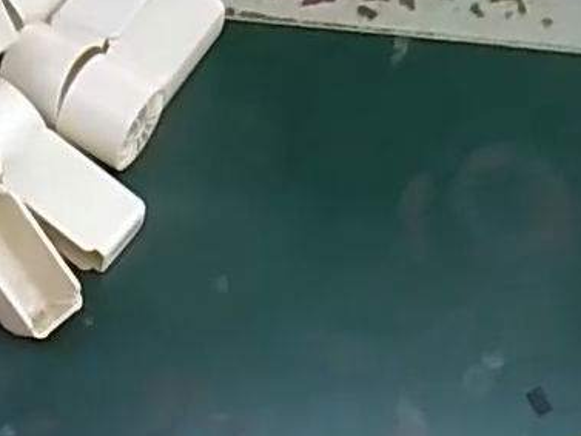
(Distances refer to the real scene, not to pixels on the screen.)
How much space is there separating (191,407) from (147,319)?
0.041 metres

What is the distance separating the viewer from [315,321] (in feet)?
1.173

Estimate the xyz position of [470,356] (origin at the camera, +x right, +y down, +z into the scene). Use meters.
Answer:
(0.072, 0.057, 0.365)

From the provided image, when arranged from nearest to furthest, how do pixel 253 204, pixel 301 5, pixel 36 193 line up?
pixel 36 193, pixel 253 204, pixel 301 5

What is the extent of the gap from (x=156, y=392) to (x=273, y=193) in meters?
0.101

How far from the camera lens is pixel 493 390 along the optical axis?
0.363 meters

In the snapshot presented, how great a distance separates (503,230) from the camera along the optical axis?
390 millimetres

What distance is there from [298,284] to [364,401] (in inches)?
2.13

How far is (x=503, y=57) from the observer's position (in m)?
0.430

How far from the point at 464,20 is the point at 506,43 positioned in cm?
2.2

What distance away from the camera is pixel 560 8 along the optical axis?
452mm

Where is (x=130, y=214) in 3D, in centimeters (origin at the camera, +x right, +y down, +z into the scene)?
(-6.5, -0.2, 34.5)

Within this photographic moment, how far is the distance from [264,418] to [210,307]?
5.1 centimetres

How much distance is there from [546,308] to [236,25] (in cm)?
18.8

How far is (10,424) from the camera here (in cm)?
32.6

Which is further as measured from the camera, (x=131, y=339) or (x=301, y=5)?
(x=301, y=5)

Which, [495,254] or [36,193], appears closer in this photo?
[36,193]

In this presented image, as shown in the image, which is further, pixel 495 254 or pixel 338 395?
pixel 495 254

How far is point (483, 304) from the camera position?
0.373 metres

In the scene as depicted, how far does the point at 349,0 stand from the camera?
0.436 meters

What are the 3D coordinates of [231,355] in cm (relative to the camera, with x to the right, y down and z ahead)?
(-2.4, 5.6, 35.0)

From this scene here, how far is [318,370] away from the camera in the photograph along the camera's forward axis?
350 mm

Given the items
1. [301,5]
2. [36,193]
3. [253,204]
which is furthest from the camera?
[301,5]
